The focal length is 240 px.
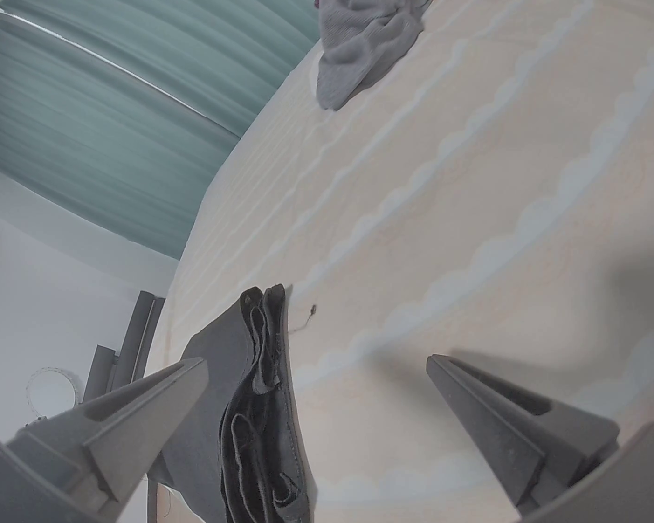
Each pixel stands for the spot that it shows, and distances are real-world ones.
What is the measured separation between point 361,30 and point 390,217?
0.262 m

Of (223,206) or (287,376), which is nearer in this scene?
(287,376)

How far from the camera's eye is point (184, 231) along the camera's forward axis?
2062 mm

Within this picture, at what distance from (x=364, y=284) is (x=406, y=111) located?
15.7 centimetres

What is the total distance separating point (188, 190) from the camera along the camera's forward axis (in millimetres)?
1727

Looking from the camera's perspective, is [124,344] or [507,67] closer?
[507,67]

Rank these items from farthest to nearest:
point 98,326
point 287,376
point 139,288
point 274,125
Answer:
point 139,288, point 98,326, point 274,125, point 287,376

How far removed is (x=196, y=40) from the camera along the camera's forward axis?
92.9cm

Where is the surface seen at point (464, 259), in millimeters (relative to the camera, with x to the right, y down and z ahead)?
(70, 0, 114)

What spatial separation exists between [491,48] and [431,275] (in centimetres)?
19.3

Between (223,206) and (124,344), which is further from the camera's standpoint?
(124,344)

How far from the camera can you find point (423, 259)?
0.131m

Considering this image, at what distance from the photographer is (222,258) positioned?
17.12 inches

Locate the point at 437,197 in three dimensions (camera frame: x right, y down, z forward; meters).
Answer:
(0.068, -0.038, 0.139)

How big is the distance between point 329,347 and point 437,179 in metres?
0.131

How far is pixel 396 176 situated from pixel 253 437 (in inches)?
8.61

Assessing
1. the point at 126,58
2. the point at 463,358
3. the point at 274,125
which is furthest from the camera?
the point at 126,58

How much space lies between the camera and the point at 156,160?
57.97 inches

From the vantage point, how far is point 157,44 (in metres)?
0.877

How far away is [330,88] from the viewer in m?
0.285

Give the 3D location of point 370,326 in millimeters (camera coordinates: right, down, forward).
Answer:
(26, 39, 142)

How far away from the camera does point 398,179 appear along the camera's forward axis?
0.550 feet

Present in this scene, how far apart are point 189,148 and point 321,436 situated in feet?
6.171
